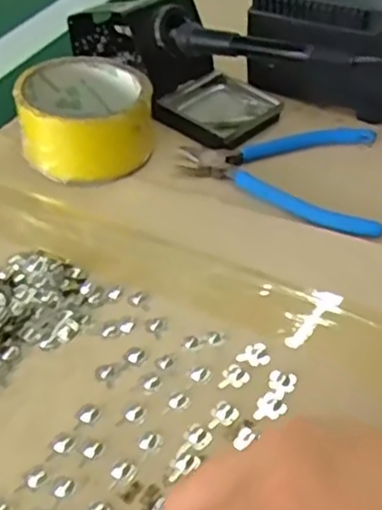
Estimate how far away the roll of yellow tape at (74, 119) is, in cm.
45.7
